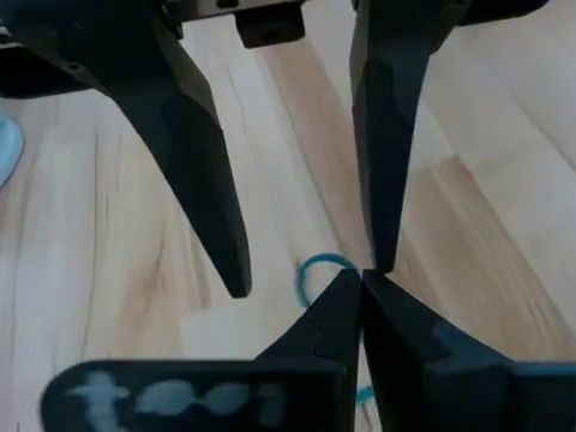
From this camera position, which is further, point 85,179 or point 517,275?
point 85,179

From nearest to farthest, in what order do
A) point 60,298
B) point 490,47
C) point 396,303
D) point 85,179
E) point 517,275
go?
1. point 396,303
2. point 517,275
3. point 490,47
4. point 60,298
5. point 85,179

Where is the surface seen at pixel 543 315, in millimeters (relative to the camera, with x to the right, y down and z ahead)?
(109, 43, 155)

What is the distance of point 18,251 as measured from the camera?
291 mm

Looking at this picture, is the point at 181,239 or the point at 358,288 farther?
the point at 181,239

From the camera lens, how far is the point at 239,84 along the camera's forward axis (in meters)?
0.294

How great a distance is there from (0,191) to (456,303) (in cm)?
35.0

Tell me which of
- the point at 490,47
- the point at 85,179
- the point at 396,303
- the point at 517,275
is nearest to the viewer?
the point at 396,303

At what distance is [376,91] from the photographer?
8.9 centimetres

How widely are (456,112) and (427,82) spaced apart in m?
0.031

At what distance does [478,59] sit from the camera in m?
0.229

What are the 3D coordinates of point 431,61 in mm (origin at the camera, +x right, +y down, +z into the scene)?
(92, -99, 241)

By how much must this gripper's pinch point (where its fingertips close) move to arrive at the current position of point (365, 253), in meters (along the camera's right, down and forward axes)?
(0.019, -0.001, 0.090)

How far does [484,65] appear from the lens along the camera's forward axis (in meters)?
0.226

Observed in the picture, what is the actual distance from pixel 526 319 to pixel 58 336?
0.834 ft

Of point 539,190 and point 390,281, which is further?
point 539,190

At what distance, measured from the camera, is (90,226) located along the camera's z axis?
0.278 m

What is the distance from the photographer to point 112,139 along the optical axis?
0.315m

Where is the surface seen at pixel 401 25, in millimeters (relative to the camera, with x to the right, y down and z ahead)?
(26, -43, 86)

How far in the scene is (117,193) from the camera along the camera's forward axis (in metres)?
0.283

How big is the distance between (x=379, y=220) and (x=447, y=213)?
11.3cm

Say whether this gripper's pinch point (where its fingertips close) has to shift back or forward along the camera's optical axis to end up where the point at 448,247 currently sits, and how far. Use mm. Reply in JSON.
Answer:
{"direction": "forward", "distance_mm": 75}

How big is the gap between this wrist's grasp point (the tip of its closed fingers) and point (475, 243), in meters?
0.100

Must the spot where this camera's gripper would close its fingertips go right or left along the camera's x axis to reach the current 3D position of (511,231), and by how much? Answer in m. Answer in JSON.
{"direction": "right", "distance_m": 0.086}

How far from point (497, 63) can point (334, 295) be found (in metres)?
0.211

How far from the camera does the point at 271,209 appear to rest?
23.1 cm

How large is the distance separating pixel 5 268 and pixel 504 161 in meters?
0.328
